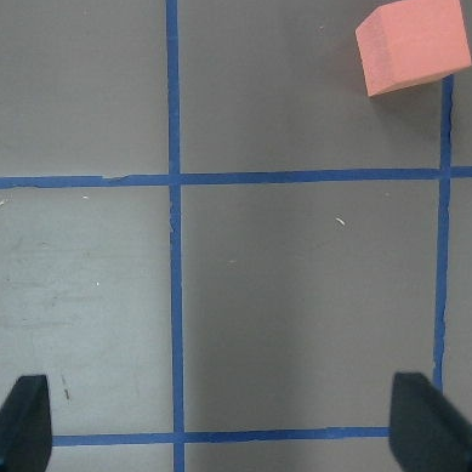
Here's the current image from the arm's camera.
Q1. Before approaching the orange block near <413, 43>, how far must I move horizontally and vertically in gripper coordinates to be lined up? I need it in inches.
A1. right 6.3, up 5.3

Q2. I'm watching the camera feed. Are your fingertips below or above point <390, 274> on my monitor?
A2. below

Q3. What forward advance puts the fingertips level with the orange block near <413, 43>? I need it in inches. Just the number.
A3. 12.2

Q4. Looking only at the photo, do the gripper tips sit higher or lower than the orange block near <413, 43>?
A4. lower

